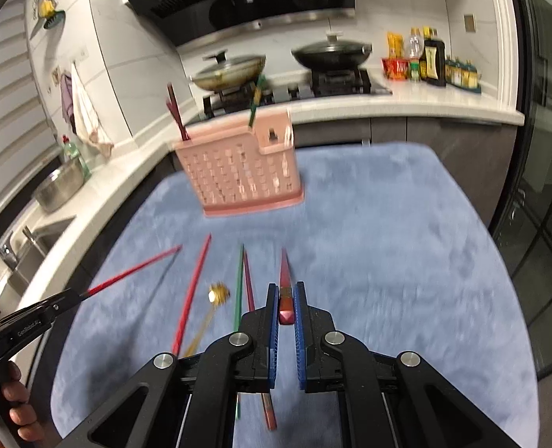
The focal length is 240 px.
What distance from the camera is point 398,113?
2.009 feet

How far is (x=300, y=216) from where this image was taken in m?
0.385

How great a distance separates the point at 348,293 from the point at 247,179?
23.0cm

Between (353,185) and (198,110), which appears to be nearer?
(353,185)

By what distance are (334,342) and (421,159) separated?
19.36 inches

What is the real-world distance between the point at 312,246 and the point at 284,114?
0.692 ft

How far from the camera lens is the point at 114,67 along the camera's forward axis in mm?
612

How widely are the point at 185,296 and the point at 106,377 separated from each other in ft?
0.598

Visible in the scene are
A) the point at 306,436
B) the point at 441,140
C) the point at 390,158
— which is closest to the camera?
the point at 306,436

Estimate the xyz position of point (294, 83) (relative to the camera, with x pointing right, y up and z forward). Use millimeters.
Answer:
(80, 677, 1036)

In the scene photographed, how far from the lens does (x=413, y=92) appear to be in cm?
68.1

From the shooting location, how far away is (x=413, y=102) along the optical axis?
0.580m

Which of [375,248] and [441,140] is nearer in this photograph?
[375,248]

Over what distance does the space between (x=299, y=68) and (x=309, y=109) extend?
61.1cm

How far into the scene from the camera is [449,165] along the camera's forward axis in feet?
2.291

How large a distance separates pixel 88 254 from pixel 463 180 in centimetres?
122.2

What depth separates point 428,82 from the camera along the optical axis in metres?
0.775

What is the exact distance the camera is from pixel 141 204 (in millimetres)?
649

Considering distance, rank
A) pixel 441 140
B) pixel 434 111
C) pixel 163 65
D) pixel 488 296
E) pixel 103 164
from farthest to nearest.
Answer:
1. pixel 163 65
2. pixel 103 164
3. pixel 441 140
4. pixel 434 111
5. pixel 488 296

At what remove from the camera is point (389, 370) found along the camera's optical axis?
61 mm

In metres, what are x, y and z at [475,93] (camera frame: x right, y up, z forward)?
(0.843, 0.577, 0.664)

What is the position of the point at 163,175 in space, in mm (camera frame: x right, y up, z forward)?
(-389, 170, 771)

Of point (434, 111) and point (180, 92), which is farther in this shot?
point (180, 92)
